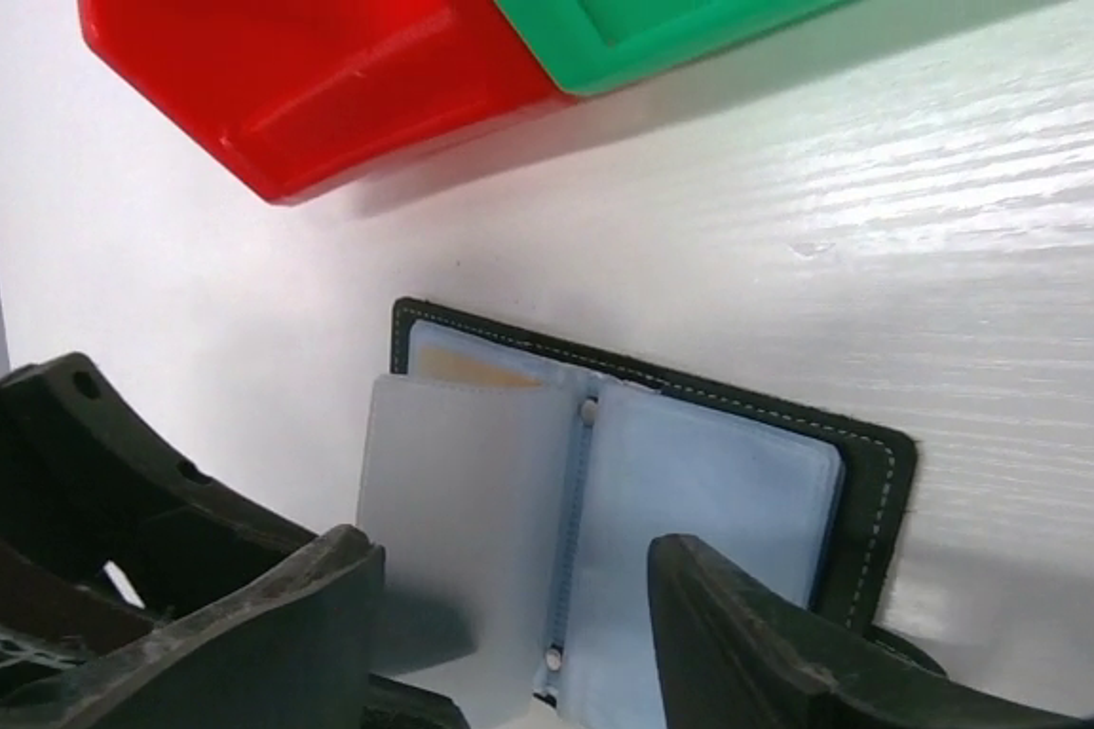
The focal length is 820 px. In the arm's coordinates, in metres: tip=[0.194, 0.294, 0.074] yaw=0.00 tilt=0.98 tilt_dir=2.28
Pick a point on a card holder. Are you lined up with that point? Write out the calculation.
Card holder: pixel (675, 454)
Where the gripper would land if lowered vertically: (679, 501)
Gap right in the image: about -0.001 m
Gap up in the image: about 0.011 m
Image right, in the arm's axes = (cos(yaw), sin(yaw)) = (cos(0.00), sin(0.00)) = (1.000, 0.000)
Image up, in the arm's axes = (-sin(yaw), cos(yaw)) = (0.000, 1.000)
Move = gap right * image right + gap up * image up = -0.001 * (1.000, 0.000) + 0.011 * (0.000, 1.000) = (-0.001, 0.011) m
New position = tip + move = (0.194, 0.294) + (-0.001, 0.011) = (0.193, 0.305) m
Length of the move = sqrt((-0.001)^2 + 0.011^2) = 0.011 m
Lined up (within 0.02 m)? 0.011 < 0.02, so yes
